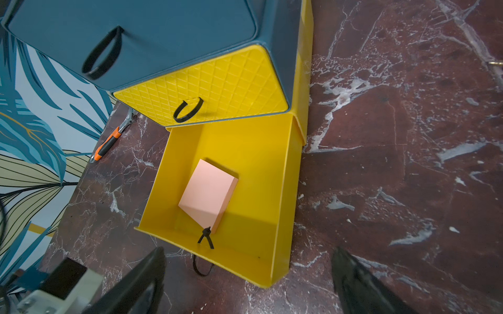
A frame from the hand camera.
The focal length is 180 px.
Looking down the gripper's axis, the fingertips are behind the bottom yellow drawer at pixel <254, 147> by 174 millimetres.
